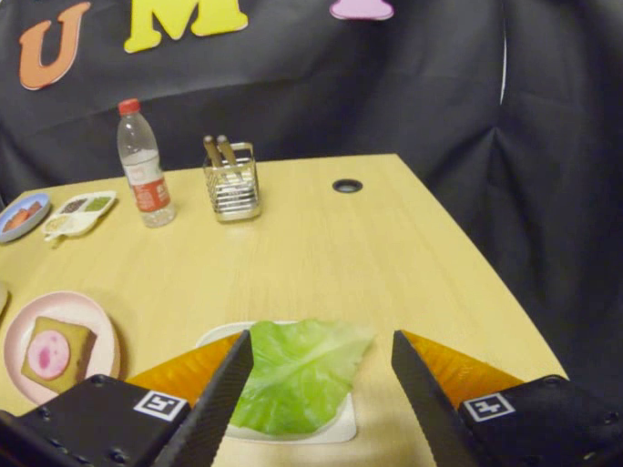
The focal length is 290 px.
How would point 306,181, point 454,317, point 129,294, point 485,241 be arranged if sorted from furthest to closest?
point 485,241 > point 306,181 > point 129,294 > point 454,317

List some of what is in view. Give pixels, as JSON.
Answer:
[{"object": "white divided dish", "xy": [79, 215]}, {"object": "pink plate", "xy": [58, 309]}, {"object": "white tray", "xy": [342, 429]}, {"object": "plastic water bottle", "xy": [143, 165]}, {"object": "small blue plate", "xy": [20, 216]}]

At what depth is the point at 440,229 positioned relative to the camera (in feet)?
1.331

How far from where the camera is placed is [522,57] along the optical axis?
0.462m

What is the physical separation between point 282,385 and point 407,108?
80.1cm

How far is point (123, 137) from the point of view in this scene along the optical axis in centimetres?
35.0

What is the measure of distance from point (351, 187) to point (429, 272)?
254mm

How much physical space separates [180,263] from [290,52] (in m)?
0.623

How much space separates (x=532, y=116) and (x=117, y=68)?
3.697ft

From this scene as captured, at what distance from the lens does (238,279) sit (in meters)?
0.348

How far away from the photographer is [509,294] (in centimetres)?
28.5

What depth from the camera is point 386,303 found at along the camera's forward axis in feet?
0.996

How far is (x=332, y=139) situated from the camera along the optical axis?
2.544ft

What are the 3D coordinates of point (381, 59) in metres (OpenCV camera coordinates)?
(0.176, -0.522, 0.626)

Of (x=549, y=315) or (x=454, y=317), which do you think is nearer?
(x=454, y=317)

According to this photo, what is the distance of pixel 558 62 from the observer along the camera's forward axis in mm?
358

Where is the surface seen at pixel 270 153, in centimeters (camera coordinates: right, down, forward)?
(-11.5, -25.2, 78.1)

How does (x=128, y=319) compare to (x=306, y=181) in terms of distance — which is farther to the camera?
(x=306, y=181)
